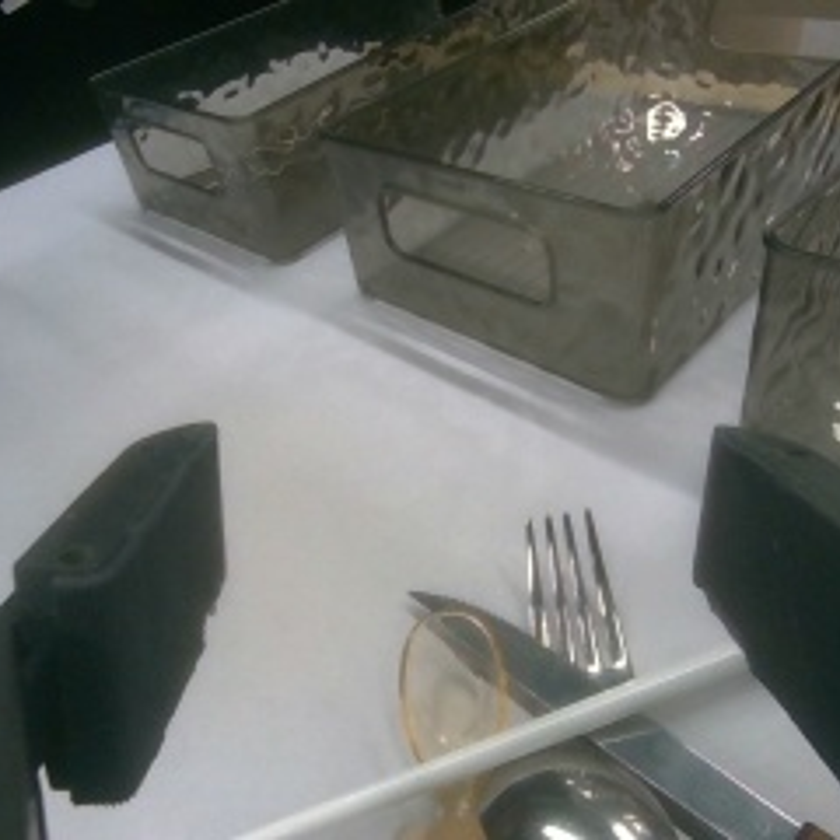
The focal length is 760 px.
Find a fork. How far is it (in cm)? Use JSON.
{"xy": [575, 617], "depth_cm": 21.1}
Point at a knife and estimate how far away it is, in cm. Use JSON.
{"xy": [684, 785], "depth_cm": 16.8}
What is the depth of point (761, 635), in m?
0.089
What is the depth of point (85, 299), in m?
0.396
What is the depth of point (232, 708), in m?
0.207
